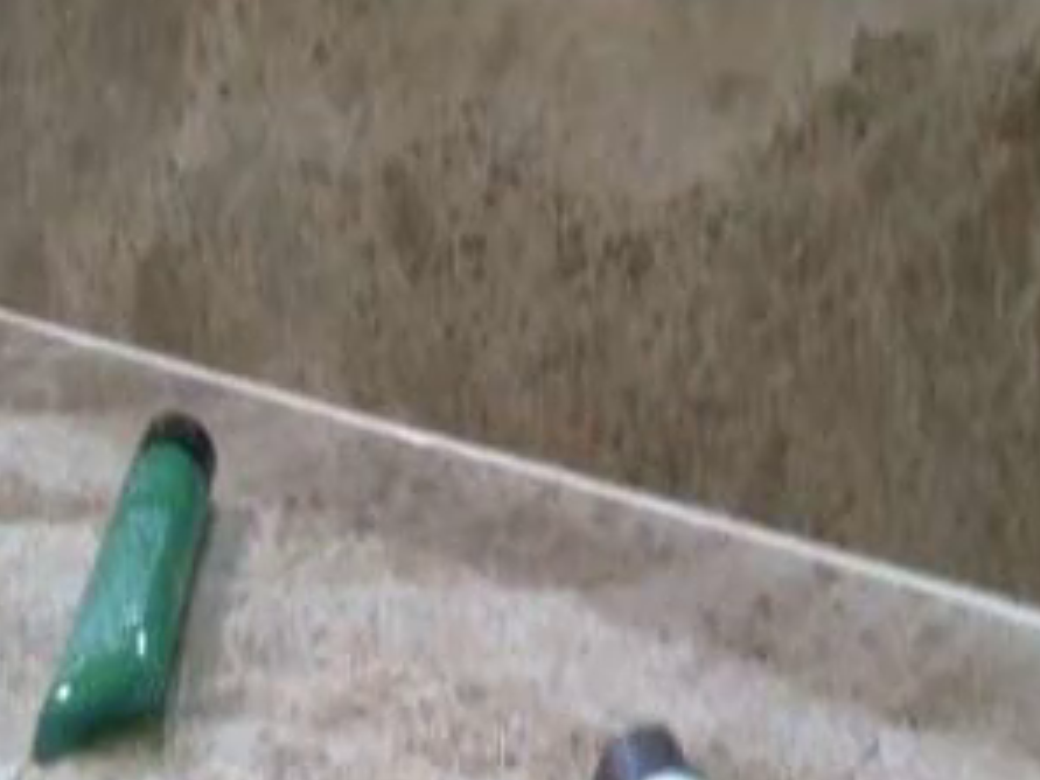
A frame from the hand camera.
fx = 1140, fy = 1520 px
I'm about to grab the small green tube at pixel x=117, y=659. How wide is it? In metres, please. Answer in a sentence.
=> The width of the small green tube at pixel x=117, y=659 is 0.027 m.
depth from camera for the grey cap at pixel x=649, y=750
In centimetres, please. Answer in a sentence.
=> The grey cap at pixel x=649, y=750 has a depth from the camera of 24.0 cm.
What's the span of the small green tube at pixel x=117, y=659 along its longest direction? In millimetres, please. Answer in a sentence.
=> The longest visible dimension of the small green tube at pixel x=117, y=659 is 91 mm.
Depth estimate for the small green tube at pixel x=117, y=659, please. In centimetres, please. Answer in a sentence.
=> In this image, the depth of the small green tube at pixel x=117, y=659 is roughly 28.0 cm.
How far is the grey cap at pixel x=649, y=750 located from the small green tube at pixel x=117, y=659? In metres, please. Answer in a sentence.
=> Between the grey cap at pixel x=649, y=750 and the small green tube at pixel x=117, y=659, the distance is 0.134 m.
